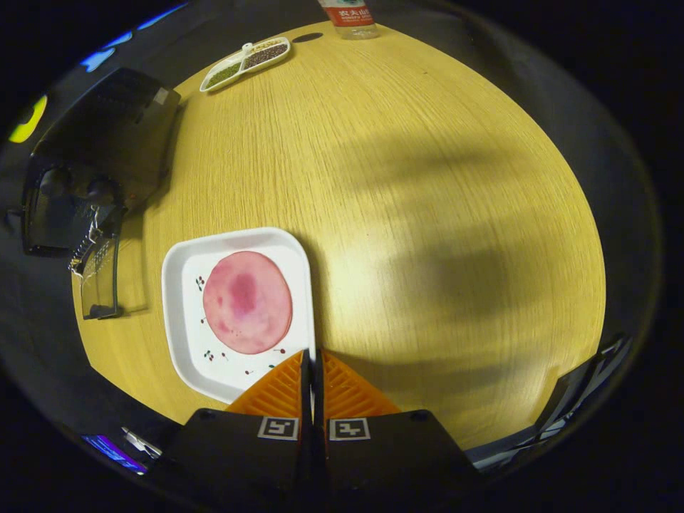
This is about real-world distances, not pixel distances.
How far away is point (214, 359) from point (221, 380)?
24mm

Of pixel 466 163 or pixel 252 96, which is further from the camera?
pixel 252 96

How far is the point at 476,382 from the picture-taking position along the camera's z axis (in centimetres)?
10.5

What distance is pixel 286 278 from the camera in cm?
14.6

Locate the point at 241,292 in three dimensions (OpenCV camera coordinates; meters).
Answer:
(-0.069, 0.029, 0.148)

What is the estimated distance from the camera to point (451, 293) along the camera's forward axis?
120mm

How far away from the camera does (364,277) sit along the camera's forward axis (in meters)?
0.135

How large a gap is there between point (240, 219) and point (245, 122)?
0.398 ft

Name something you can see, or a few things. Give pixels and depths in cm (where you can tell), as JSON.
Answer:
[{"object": "black toaster oven", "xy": [96, 153]}, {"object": "white square plate", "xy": [187, 267], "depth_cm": 17.2}, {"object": "white two-part dish", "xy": [246, 63]}, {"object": "bottle", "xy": [350, 18]}]

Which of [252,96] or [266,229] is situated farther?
[252,96]

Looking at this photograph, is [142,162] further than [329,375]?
Yes

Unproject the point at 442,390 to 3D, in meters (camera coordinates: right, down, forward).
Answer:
(0.067, 0.096, 0.111)

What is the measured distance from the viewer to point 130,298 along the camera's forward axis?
0.209 m

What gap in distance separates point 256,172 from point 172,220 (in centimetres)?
11.5

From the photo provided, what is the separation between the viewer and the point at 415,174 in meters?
0.131

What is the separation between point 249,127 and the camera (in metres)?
0.172

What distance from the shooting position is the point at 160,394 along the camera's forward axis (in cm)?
18.3
